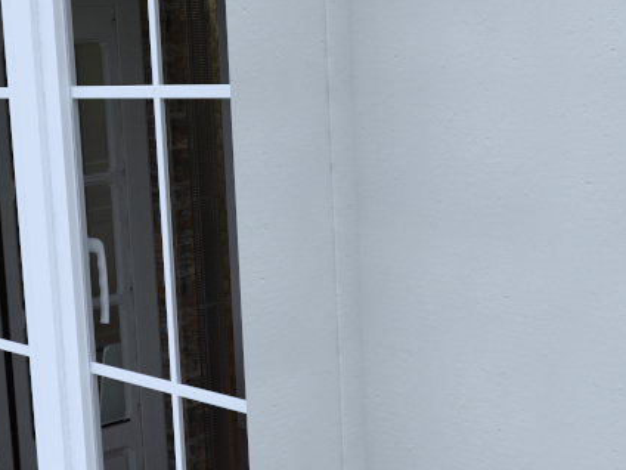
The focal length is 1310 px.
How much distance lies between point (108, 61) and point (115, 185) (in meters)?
0.43

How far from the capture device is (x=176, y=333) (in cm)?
240

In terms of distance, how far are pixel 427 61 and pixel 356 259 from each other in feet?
1.17

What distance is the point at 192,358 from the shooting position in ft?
15.8

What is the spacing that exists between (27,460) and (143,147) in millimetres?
1155

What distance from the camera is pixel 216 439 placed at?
490 cm

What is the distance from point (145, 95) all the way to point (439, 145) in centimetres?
62

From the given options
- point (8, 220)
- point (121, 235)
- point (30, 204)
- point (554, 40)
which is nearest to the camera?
point (554, 40)

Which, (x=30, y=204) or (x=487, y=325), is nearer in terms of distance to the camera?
(x=487, y=325)

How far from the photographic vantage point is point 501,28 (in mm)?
1899

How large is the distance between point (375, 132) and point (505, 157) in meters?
0.26

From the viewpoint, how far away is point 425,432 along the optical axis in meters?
2.11

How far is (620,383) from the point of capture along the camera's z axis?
1831 millimetres

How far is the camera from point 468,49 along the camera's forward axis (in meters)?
1.95

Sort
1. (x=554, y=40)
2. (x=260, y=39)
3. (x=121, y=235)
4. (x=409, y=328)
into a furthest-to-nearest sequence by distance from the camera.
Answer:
(x=121, y=235) > (x=409, y=328) > (x=260, y=39) > (x=554, y=40)

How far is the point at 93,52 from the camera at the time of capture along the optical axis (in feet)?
14.6

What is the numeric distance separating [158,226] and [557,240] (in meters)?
2.94

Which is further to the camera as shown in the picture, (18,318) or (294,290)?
(18,318)

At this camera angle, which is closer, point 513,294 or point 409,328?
point 513,294

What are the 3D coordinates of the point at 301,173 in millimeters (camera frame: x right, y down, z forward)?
(-18, -96, 2059)

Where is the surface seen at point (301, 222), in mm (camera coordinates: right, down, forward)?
(-18, -20, 2066)

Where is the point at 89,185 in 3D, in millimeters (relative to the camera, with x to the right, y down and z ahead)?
(-770, -170, 4490)

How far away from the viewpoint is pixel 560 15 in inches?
71.8
